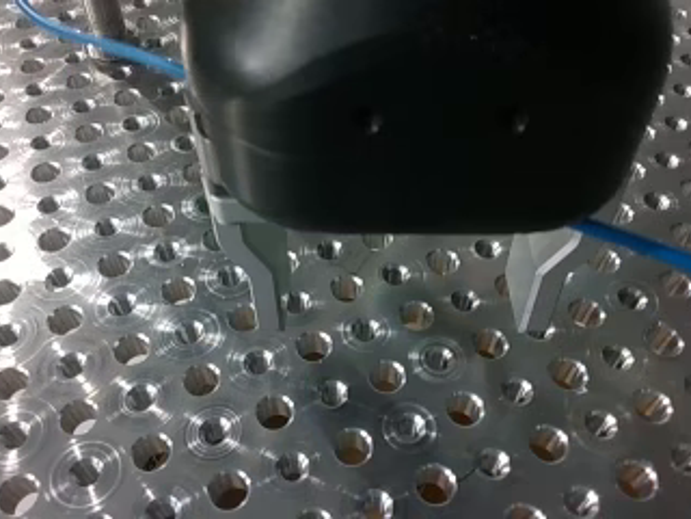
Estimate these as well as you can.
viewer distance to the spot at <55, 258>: 18.2 cm
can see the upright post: true
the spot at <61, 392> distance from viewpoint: 15.7 cm
